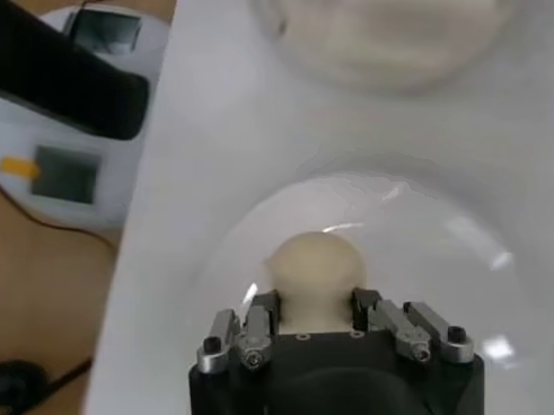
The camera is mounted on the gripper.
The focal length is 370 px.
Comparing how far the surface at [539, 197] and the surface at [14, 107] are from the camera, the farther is the surface at [14, 107].
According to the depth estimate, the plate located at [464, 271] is 34 centimetres from the camera.
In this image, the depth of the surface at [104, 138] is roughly 91 centimetres.
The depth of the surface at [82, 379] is 107 centimetres.
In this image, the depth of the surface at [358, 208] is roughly 35 centimetres.
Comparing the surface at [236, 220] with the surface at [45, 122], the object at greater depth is the surface at [45, 122].
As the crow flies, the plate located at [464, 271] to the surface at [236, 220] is 22 centimetres.
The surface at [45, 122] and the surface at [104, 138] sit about 15 centimetres from each other.
